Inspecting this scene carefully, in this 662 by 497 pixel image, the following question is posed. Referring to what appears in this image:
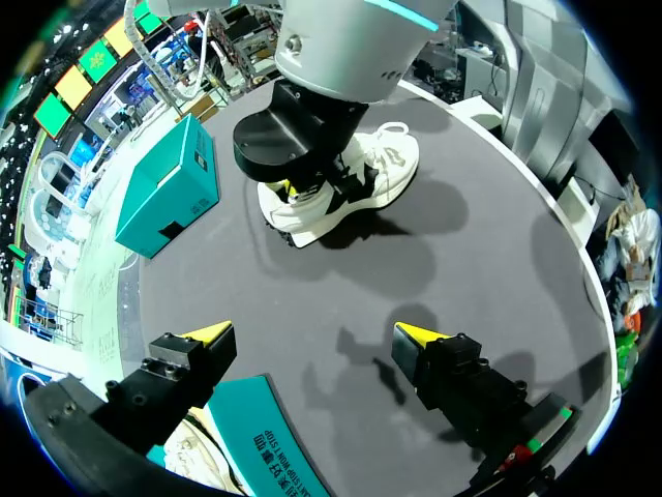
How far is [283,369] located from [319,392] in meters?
0.066

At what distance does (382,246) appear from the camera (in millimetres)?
329

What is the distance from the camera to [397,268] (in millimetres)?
309

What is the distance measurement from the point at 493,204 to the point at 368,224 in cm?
23.9

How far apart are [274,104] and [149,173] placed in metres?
0.766

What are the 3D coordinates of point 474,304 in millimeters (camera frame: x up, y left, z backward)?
(-84, -219, -253)

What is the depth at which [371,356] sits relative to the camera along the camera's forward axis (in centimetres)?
27.0

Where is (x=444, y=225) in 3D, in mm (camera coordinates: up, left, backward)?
(35, -195, -312)

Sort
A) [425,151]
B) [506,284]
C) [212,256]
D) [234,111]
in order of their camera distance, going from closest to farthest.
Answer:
[506,284] < [425,151] < [212,256] < [234,111]

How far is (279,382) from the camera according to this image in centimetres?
28.7

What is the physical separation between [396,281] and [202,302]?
1.199ft

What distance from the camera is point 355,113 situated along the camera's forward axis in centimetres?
15.9

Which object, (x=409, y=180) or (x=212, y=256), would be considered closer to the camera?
(x=409, y=180)

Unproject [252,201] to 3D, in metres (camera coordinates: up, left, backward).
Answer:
(0.098, 0.150, -0.449)

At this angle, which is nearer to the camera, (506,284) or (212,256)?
(506,284)

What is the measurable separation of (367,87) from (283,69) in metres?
0.058

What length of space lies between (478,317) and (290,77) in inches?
13.80

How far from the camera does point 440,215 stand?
1.051 feet

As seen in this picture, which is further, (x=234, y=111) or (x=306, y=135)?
(x=234, y=111)

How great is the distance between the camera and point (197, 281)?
41.0cm

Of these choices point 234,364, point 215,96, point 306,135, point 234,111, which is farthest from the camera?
point 215,96

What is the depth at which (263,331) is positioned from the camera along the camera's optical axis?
0.328 m

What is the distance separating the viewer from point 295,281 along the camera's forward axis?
34.8cm
